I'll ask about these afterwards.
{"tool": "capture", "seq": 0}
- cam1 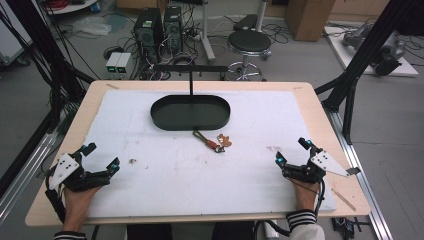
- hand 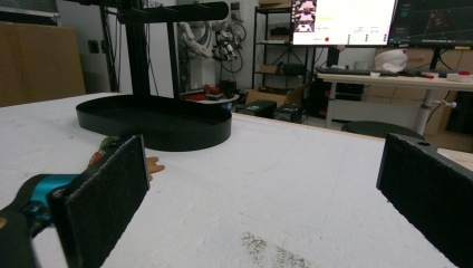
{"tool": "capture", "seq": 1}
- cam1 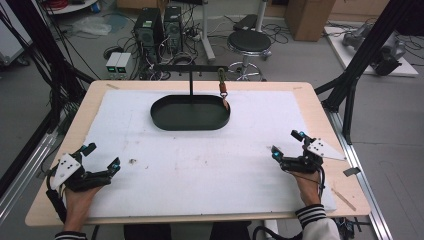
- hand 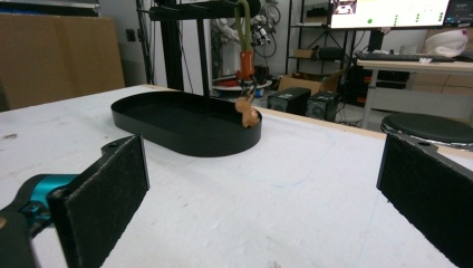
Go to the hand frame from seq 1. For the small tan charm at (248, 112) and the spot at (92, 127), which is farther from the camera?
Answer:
I think the spot at (92, 127).
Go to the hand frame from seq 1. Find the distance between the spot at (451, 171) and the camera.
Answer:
Its depth is about 0.06m.
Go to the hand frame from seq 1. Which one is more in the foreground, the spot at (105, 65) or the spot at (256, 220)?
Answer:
Should be the spot at (256, 220).
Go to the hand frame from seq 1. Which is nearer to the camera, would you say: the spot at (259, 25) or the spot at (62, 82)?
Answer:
The spot at (62, 82) sits closer.
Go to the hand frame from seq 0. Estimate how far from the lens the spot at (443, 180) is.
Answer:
0.06m or so.
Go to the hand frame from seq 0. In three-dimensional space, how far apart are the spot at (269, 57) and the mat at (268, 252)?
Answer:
Just about 3.62m.
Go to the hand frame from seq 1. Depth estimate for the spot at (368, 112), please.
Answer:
Maybe 1.67m.
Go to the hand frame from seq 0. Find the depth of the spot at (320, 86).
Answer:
It's about 2.75m away.
